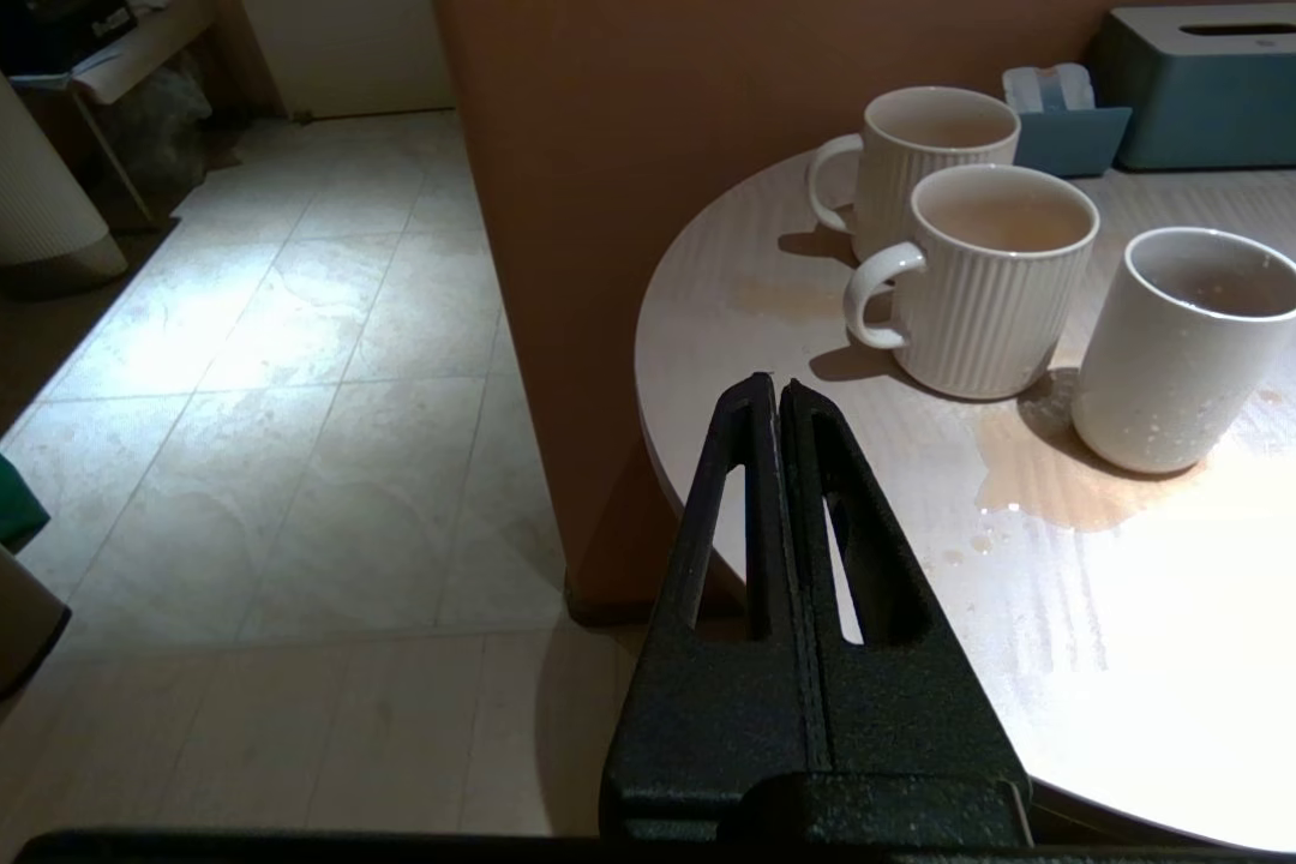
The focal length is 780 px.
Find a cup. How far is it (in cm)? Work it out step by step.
Pixel: (1188, 349)
Endpoints: (1104, 458), (1242, 237)
Span in the image = sqrt((1242 - 1104)^2 + (458 - 237)^2) = 261 px
Real span ≈ 12.1 cm
Distance = focal length * real span / span in the image = 780 * 12.1 / 261 = 36.2 cm
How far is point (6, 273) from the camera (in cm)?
173.9
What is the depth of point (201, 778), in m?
1.074
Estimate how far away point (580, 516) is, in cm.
107.9
